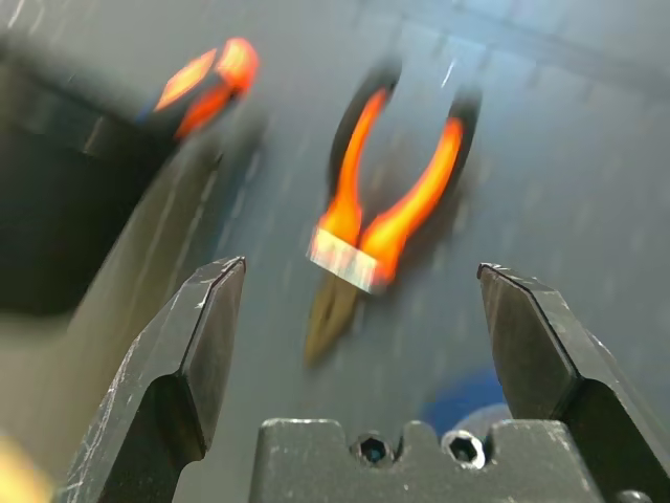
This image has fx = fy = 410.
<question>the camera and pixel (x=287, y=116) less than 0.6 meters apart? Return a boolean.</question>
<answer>true</answer>
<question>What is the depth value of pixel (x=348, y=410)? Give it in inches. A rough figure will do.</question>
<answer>9 inches</answer>
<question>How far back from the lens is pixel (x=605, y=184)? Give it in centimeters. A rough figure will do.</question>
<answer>19 centimeters</answer>
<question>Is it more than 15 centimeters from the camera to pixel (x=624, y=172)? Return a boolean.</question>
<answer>true</answer>
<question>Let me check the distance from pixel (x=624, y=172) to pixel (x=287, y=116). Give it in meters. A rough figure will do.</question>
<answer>0.18 meters</answer>
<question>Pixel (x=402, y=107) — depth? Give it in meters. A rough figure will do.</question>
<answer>0.22 meters</answer>
